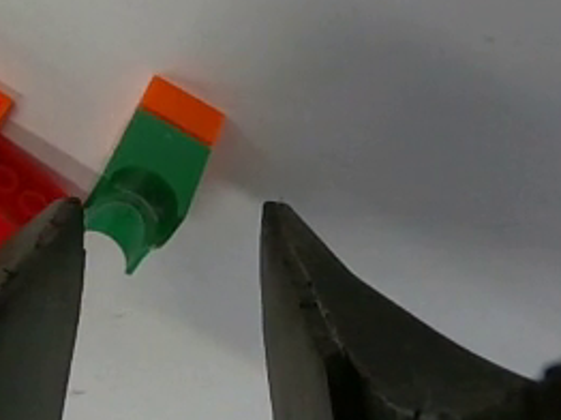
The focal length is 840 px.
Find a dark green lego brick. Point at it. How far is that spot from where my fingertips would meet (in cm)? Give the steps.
Where the fingertips would meet: pixel (168, 220), depth ≈ 14.9 cm
Dark green lego brick: pixel (142, 196), depth ≈ 15.2 cm
Ahead = object depth − fingertip depth = 15.2 − 14.9 = 0.3 cm
Right of the fingertips ≈ -0.5 cm
Down from the fingertips ≈ -0.4 cm
Distance = √(ahead² + right² + down²) = √(0.3² + (-0.5)² + (-0.4)²) = 0.7 cm
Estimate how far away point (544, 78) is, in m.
0.14
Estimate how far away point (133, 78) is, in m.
0.16
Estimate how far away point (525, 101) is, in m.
0.14
